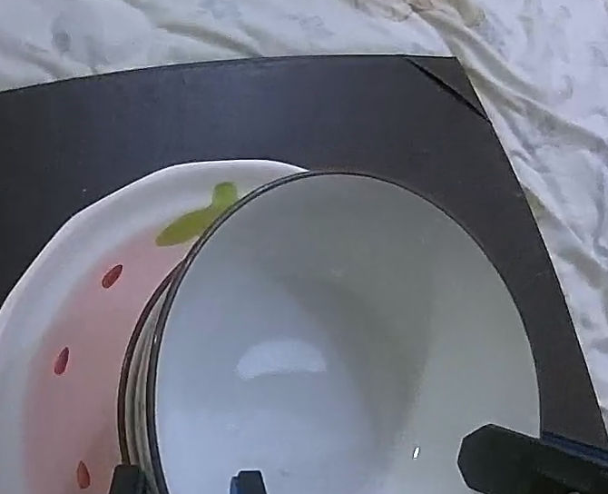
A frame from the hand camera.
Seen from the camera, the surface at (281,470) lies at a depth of 6 inches.
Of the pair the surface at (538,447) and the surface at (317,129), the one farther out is the surface at (317,129).
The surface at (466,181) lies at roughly 13 inches from the camera.
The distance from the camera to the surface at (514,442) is 5 inches.
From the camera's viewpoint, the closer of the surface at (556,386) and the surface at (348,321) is the surface at (348,321).
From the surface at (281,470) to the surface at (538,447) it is 3 inches.
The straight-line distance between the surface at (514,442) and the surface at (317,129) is 8 inches.
